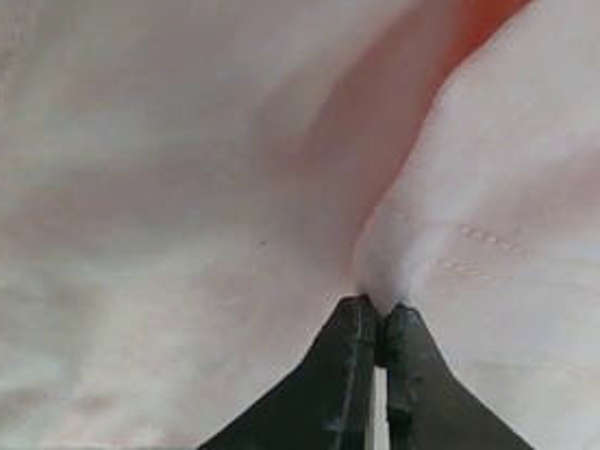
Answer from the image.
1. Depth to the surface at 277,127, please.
0.149 meters
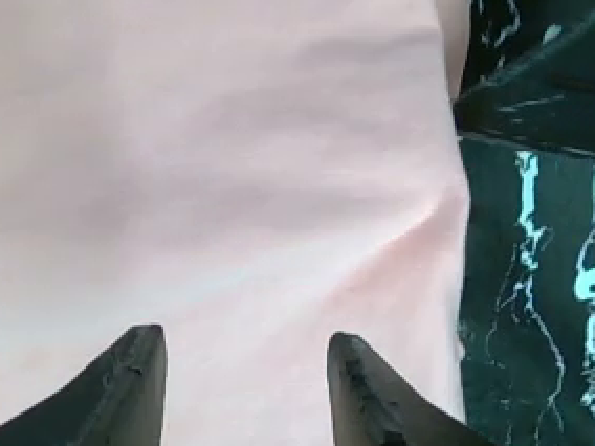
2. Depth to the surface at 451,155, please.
0.273 meters
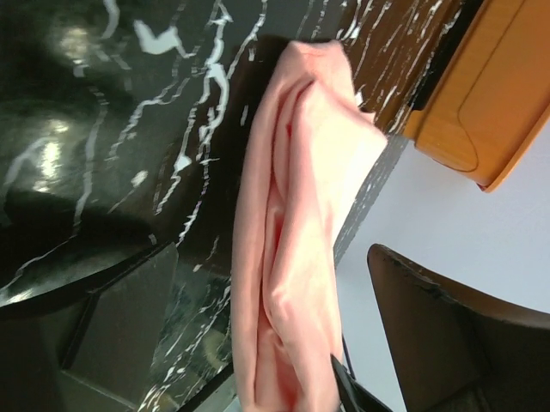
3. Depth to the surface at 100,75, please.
0.091 meters
